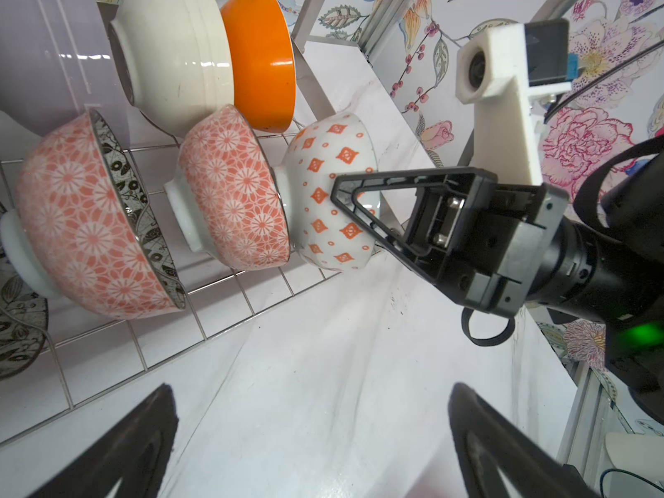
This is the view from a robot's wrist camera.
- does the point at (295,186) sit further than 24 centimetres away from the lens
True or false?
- false
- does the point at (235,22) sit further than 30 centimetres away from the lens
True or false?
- false
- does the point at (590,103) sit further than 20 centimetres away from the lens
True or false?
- true
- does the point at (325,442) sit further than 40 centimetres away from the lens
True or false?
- false
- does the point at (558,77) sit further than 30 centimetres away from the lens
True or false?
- false
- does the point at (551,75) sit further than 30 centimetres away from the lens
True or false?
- false
